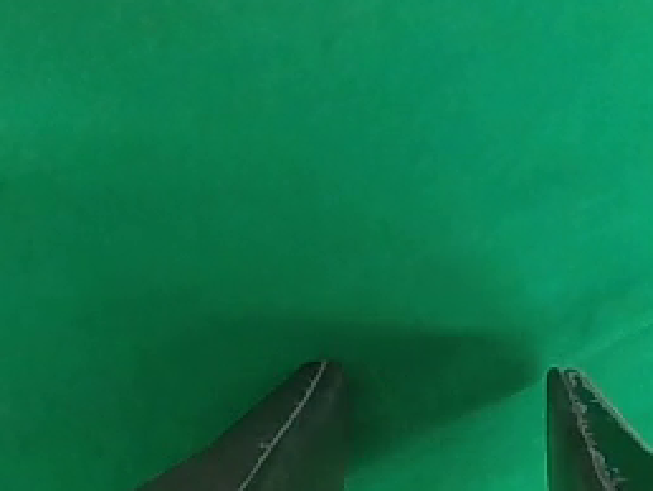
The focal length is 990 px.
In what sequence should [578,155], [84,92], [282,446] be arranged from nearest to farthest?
[282,446] → [84,92] → [578,155]

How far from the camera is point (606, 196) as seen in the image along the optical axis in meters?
0.15

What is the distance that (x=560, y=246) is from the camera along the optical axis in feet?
0.51

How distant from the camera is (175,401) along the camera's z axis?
14.9 cm

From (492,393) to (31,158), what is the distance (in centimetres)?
8.0

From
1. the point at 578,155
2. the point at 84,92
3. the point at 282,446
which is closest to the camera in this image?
the point at 282,446

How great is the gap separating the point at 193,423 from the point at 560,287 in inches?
2.41

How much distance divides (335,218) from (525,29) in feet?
0.13

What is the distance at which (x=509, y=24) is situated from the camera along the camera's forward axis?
14.1cm

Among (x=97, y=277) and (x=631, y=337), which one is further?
(x=631, y=337)

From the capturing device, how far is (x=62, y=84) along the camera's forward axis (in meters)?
0.13

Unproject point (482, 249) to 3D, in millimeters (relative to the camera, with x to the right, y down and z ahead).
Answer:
(24, 1, 153)

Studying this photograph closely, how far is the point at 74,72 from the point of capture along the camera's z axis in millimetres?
130

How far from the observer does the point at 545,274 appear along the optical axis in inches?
6.20

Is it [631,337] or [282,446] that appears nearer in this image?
[282,446]

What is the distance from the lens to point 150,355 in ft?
0.48

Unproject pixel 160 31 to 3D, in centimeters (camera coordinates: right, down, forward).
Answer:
(-2.1, -2.7, 13.1)

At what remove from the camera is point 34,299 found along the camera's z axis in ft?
0.46

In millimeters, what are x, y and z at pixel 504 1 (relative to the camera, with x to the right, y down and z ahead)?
(26, -35, 140)

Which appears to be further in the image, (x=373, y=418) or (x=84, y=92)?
(x=373, y=418)

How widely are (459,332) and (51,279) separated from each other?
0.199 ft

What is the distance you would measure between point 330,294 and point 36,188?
4.3cm

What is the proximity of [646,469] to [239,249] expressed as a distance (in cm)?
6.8
